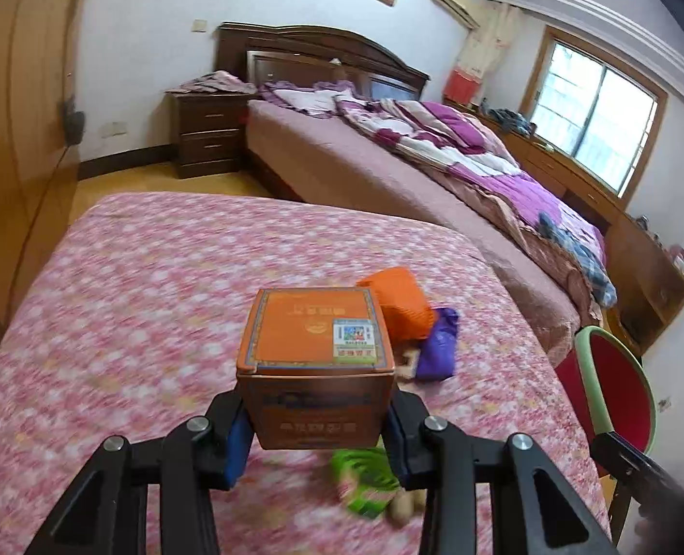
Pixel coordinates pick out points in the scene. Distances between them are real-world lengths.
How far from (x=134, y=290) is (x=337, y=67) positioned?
2309 millimetres

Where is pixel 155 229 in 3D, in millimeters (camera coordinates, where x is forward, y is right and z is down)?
(277, -203, -55)

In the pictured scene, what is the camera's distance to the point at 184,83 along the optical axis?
137.1cm

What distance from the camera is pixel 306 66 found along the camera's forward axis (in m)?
1.709

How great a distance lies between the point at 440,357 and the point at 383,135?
4.157 ft

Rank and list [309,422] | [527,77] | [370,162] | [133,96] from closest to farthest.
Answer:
[309,422] < [370,162] < [133,96] < [527,77]

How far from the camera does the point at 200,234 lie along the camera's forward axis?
290 millimetres

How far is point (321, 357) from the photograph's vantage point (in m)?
0.083

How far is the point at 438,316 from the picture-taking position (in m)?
0.258

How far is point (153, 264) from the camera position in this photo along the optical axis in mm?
241

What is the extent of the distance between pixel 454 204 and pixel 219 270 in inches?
32.85

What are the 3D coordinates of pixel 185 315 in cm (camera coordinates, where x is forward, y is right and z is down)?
(21.1, -12.4, 3.0)

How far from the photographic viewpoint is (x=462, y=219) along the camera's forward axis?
83.1cm

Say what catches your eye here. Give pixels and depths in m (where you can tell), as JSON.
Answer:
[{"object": "orange mesh bag", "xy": [397, 299]}, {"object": "nightstand", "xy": [206, 134], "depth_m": 1.421}, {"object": "purple wrapper", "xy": [438, 348], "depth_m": 0.231}, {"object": "green packet", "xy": [364, 478], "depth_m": 0.152}, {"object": "orange cardboard box", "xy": [316, 352], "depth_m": 0.084}, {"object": "pink floral table", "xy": [131, 309], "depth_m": 0.197}]

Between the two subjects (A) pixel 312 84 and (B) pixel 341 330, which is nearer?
(B) pixel 341 330

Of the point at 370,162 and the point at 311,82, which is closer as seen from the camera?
the point at 370,162

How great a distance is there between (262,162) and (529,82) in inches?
125.45

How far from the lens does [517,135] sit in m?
2.426
